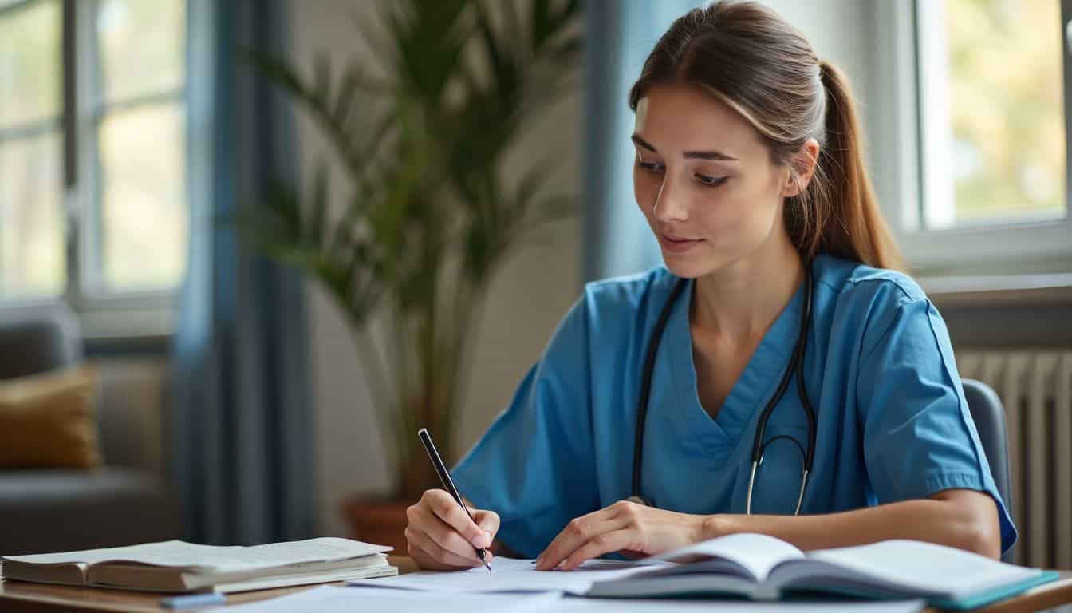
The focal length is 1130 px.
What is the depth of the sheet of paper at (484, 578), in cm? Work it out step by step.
Edge pixels: (351, 584), (654, 567)
True size ≈ 27.8 cm
Apparent size = sqrt((654 - 351)^2 + (584 - 567)^2) = 303 px
Distance from the camera = focal length * true size / apparent size = 1130 * 27.8 / 303 = 103.7 cm
